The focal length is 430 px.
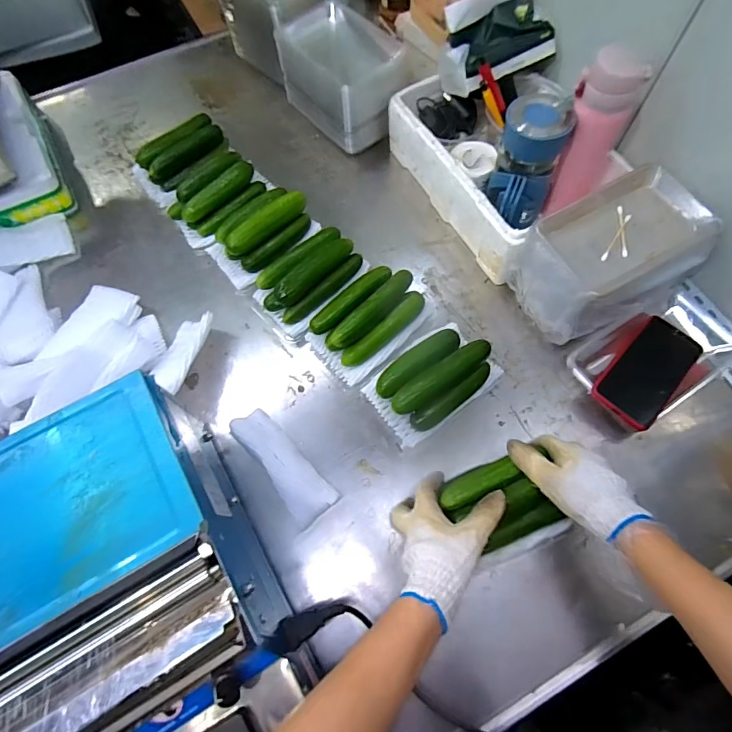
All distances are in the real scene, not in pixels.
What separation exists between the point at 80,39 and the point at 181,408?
4.089 ft

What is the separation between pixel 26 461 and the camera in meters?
0.390

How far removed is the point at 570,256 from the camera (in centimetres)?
51.8

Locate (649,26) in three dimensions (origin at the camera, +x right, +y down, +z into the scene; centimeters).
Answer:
(38.8, -46.5, 59.5)

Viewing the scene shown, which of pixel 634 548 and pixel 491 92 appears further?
pixel 491 92

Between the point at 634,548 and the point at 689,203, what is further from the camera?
the point at 689,203

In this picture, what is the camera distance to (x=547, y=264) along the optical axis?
0.517m

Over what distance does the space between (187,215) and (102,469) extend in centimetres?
40.3

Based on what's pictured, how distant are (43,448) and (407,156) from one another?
636 mm

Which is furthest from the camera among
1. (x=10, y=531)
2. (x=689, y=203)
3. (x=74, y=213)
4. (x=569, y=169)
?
(x=74, y=213)

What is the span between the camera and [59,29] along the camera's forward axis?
1094 mm

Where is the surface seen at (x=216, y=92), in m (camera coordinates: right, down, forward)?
(-0.280, -0.514, 0.816)

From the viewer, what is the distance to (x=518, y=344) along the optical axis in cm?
61.2

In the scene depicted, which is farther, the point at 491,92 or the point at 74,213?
the point at 74,213

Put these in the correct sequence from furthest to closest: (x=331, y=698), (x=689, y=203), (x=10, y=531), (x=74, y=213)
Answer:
(x=74, y=213)
(x=689, y=203)
(x=10, y=531)
(x=331, y=698)

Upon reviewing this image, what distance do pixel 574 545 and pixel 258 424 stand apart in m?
0.442

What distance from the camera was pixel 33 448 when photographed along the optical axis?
15.53 inches

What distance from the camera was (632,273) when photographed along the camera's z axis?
49.9cm

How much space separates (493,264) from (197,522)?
1.618 feet

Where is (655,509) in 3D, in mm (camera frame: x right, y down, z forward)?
(352, 175, 528)

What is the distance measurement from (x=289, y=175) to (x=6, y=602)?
661 millimetres

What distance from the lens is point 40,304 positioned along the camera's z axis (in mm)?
640

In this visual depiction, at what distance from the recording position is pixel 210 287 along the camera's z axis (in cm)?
65.3
